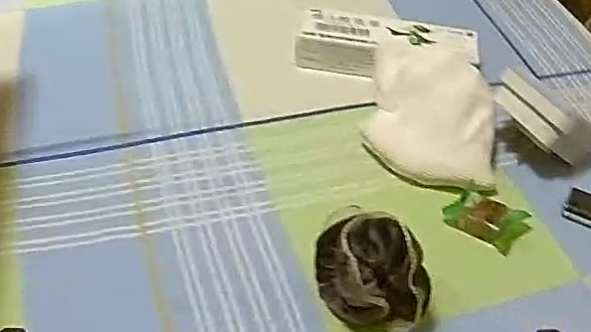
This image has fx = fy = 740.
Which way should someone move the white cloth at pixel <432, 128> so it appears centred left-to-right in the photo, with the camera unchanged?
left
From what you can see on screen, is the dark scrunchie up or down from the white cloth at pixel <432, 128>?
down
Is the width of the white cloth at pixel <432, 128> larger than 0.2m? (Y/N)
N
